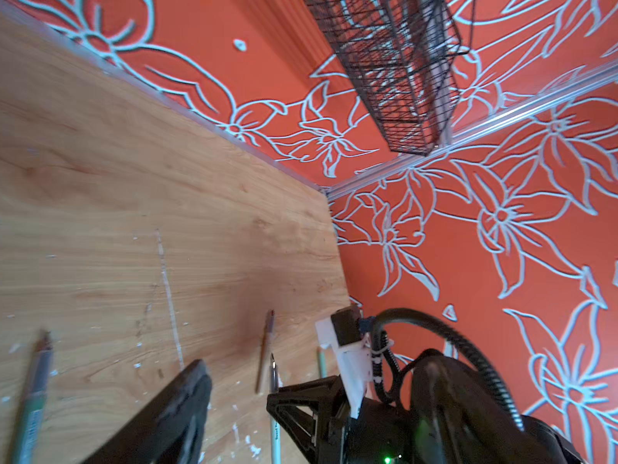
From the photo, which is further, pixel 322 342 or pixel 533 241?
pixel 533 241

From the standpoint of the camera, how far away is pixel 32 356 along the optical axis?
216 millimetres

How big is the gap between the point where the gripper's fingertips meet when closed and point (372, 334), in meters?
0.18

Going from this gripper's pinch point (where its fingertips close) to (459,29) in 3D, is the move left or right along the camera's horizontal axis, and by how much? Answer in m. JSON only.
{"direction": "right", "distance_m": 0.248}

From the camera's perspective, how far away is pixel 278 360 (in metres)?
0.45

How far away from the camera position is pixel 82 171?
11.01 inches

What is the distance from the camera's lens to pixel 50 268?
0.24 meters

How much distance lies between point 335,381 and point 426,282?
1.850ft

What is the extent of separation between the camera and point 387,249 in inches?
32.55

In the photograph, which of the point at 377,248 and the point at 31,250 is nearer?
the point at 31,250

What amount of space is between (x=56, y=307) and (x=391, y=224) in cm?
77.3

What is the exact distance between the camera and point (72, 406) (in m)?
0.23

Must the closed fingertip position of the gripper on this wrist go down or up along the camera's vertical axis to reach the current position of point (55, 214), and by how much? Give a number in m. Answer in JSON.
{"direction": "up", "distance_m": 0.063}

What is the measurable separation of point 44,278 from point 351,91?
51.1cm

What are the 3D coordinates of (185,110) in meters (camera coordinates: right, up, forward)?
(-0.209, 0.194, 0.446)

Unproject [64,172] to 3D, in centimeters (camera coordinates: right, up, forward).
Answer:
(-24.3, 5.6, 26.6)

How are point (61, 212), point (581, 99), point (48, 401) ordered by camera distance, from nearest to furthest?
1. point (48, 401)
2. point (61, 212)
3. point (581, 99)

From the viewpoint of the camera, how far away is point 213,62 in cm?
39.3

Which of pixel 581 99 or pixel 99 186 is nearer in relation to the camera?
pixel 99 186

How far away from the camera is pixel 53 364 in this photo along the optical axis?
224mm

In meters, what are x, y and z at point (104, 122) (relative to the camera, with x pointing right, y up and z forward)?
(-0.242, 0.122, 0.313)

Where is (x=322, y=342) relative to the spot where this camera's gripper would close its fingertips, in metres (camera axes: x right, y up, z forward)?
(0.013, -0.061, 0.182)

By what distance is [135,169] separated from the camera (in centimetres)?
32.9

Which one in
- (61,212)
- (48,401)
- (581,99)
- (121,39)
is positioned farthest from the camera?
(581,99)

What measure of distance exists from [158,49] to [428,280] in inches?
30.70

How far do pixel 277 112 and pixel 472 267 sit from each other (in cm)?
63.2
